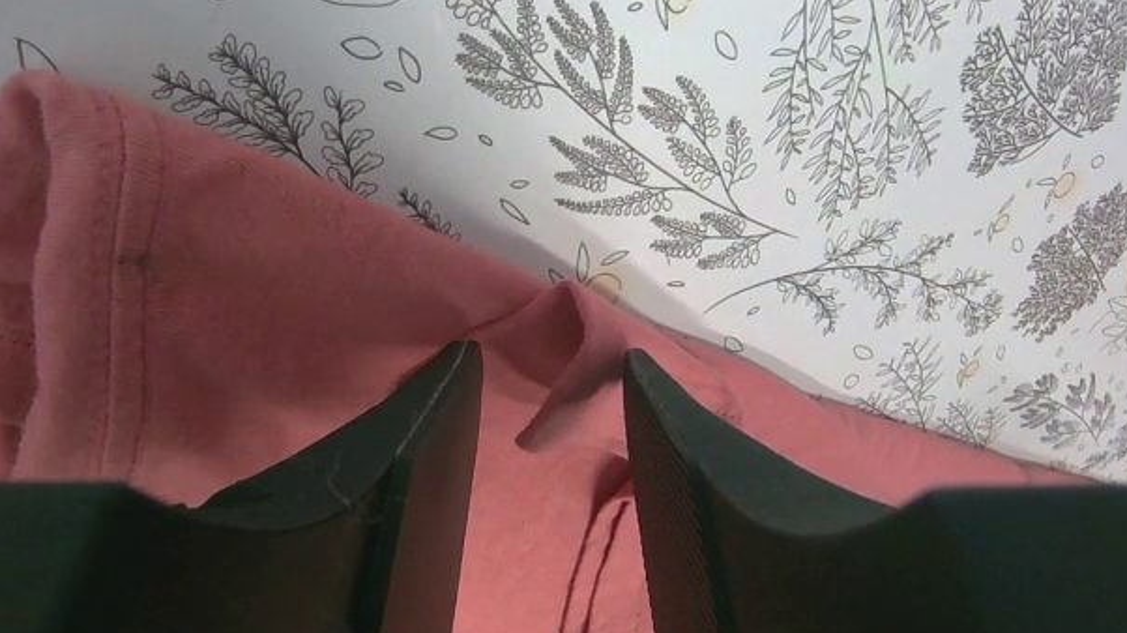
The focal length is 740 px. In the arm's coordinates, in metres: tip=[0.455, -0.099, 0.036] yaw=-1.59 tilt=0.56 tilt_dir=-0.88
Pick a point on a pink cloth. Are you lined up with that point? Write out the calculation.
Pink cloth: at (190, 304)
Spot straight below the gripper: (535, 348)
Offset right in the image ≈ -0.061 m
Offset up in the image ≈ 0.026 m
Image right, in the arm's axes = (cos(yaw), sin(yaw)) = (cos(-1.59), sin(-1.59)) = (-0.019, -1.000)
Image up, in the arm's axes = (-sin(yaw), cos(yaw)) = (1.000, -0.019)
Move = offset right × image right + offset up × image up = -0.061 × (-0.019, -1.000) + 0.026 × (1.000, -0.019) = (0.027, 0.061) m
Goal = tip + move = (0.455, -0.099) + (0.027, 0.061) = (0.482, -0.038) m
Distance to move = √(0.027² + 0.061²) = 0.067 m
Lined up (within 0.02 m)? 0.067 ≥ 0.02, so no
